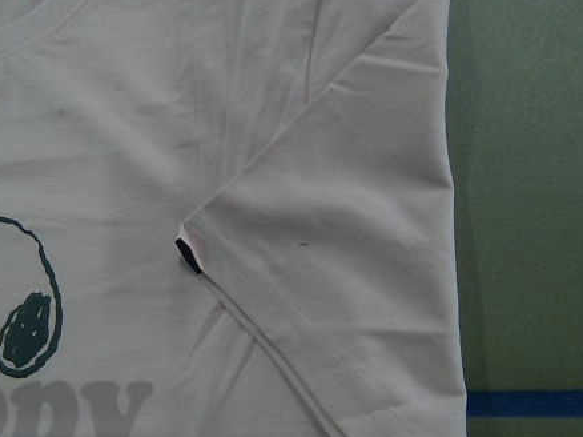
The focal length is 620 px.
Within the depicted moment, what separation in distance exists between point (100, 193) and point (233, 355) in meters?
0.10

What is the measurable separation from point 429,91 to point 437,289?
3.29 inches

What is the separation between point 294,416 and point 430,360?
0.197ft

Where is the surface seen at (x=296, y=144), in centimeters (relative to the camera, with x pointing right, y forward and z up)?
(0.2, 27.4, 3.3)

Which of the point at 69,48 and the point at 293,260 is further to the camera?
the point at 69,48

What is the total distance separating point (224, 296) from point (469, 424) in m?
0.11

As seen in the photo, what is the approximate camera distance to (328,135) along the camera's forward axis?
0.889 feet

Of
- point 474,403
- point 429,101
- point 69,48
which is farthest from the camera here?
point 69,48

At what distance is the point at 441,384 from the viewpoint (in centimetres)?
23.9

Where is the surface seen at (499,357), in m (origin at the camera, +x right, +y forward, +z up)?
(0.080, 0.240, -0.054)

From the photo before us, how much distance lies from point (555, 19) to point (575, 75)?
2.6 centimetres

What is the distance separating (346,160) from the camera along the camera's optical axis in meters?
0.27

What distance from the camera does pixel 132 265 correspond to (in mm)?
285

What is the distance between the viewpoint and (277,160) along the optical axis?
0.28 m

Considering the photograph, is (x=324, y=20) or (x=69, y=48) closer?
(x=324, y=20)

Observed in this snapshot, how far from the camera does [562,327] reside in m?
0.24

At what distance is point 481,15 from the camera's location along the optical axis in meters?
0.26

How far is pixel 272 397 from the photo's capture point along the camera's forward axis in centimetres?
25.7

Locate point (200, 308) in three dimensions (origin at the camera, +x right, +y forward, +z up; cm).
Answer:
(-4.1, 27.3, -4.0)

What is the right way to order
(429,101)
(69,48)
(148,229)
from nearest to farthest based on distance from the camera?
(429,101)
(148,229)
(69,48)

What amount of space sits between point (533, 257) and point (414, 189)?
53 millimetres

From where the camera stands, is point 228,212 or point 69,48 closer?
point 228,212

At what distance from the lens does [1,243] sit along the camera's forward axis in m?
0.31
